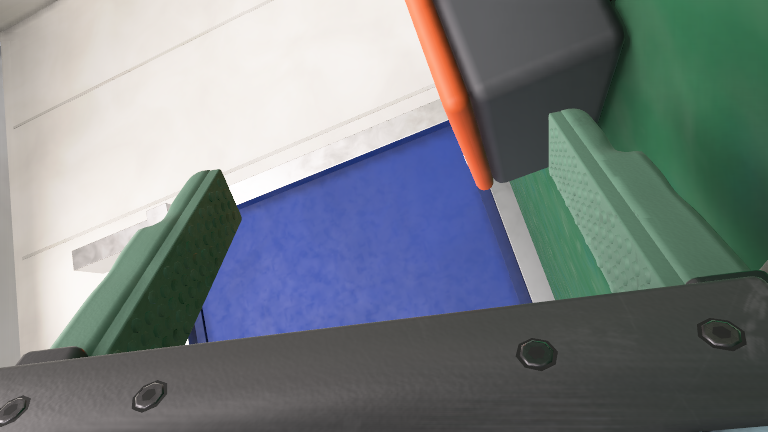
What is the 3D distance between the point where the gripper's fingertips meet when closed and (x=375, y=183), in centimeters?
123.8

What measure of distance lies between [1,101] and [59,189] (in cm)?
74.6

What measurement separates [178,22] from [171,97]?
0.38 m

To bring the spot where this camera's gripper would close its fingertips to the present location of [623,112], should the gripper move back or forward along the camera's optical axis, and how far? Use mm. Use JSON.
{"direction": "forward", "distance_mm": 42}

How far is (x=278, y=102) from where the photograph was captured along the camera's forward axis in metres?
2.02

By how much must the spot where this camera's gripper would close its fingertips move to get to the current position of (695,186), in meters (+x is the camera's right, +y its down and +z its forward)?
(0.098, 0.005, 0.001)

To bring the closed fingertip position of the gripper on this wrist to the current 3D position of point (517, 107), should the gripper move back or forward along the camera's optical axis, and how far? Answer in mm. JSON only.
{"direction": "forward", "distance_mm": 31}

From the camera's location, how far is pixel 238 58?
83.74 inches

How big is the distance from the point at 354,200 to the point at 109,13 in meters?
1.91

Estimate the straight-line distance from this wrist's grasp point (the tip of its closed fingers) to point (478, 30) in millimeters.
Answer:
65

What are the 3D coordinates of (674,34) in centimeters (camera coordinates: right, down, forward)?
(7.9, -4.9, 13.1)

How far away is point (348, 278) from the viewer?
4.441ft

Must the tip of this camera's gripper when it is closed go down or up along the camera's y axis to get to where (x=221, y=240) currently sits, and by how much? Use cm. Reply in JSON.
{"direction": "down", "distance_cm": 2.2}

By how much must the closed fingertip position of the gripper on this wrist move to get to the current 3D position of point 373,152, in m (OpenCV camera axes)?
(-0.030, -0.167, 1.235)

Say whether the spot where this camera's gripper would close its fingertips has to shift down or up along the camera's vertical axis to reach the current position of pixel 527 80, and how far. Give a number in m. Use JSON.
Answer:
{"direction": "up", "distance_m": 0.032}

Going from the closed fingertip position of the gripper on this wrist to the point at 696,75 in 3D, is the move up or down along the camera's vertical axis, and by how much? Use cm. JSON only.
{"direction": "up", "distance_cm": 2.2}

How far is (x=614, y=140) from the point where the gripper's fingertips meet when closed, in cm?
12.6

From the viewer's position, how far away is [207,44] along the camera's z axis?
7.201 ft

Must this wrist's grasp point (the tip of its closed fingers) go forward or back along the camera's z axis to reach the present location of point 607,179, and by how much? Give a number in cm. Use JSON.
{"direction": "back", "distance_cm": 4.5}

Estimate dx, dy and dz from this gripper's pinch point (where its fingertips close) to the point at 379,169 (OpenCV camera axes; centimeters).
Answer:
(-1.3, -11.9, 124.1)
